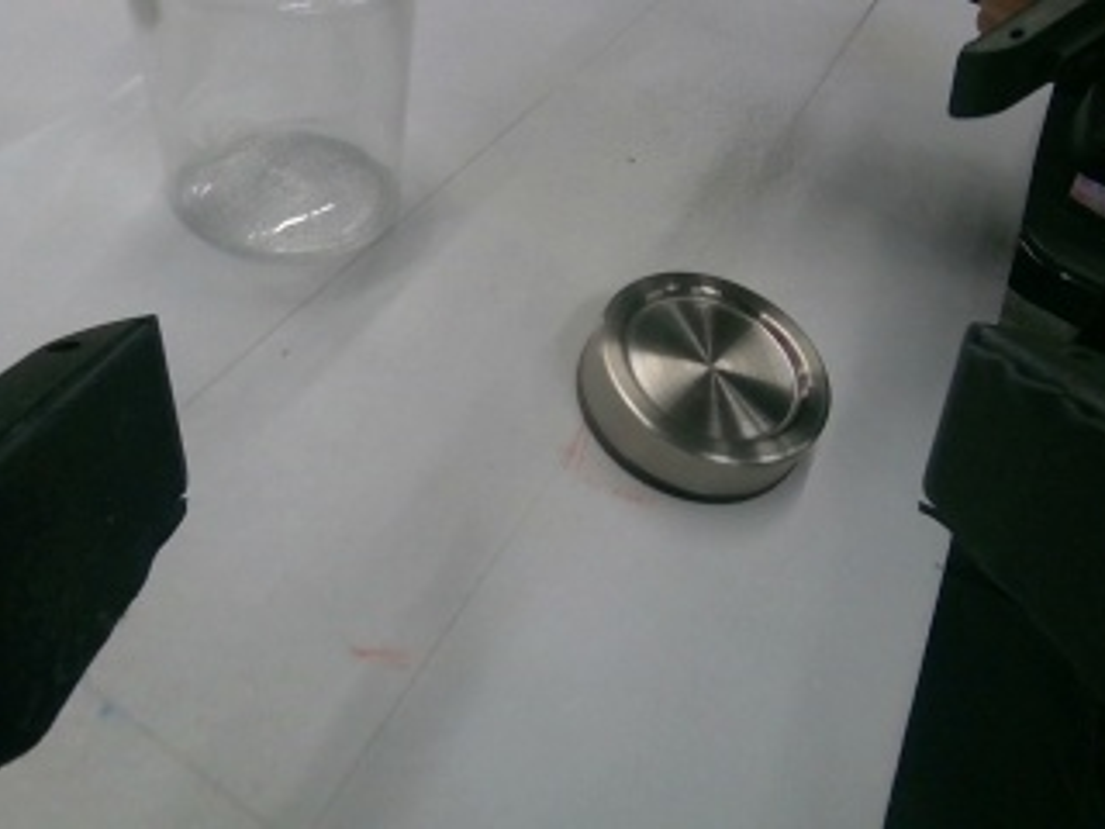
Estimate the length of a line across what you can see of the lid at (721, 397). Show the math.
True span ~ 7.1 cm
Edges: (590, 332), (816, 445)
Span in pixels = sqrt((816 - 590)**2 + (445 - 332)**2) = 253 px
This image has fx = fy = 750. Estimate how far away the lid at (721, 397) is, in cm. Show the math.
Distance = focal length * true span / span in pixels = 750 * 7.1 / 253 = 21.0 cm
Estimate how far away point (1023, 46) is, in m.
0.18
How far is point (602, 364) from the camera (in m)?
0.21
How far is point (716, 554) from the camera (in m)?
0.20
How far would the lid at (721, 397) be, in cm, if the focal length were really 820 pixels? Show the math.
Distance = focal length * true span / span in pixels = 820 * 7.1 / 253 = 23.0 cm
